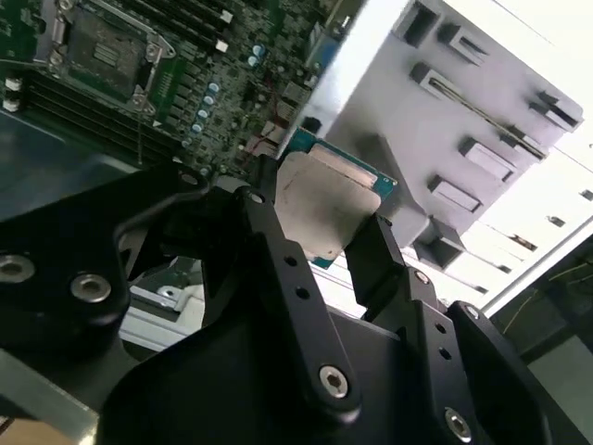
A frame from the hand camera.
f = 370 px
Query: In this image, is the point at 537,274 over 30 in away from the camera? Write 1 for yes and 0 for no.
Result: 0
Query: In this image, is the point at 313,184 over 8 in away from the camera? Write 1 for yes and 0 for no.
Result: 0
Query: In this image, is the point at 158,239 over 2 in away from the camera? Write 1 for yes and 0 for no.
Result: 1
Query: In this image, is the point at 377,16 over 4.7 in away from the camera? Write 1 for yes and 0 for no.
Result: 1
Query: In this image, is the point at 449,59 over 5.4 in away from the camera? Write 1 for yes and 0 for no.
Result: 1
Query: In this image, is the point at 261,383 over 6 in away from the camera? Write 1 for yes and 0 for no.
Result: 0
